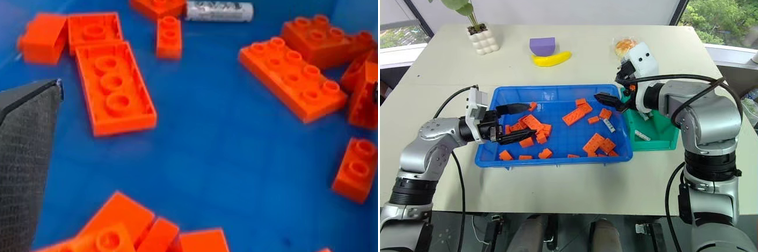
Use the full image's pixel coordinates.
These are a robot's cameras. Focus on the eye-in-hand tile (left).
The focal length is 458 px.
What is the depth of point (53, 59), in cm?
24.6
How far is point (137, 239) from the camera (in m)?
0.160
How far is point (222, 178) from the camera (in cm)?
20.0
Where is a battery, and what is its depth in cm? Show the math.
Location: (218, 12)
Edge pixels: (186, 11), (253, 13)
Apparent size = sqrt((253 - 186)**2 + (13 - 11)**2) = 67 px
Physical size ~ 4.5 cm
Depth = focal length * physical size / apparent size = 458 * 4.5 / 67 = 30.8 cm
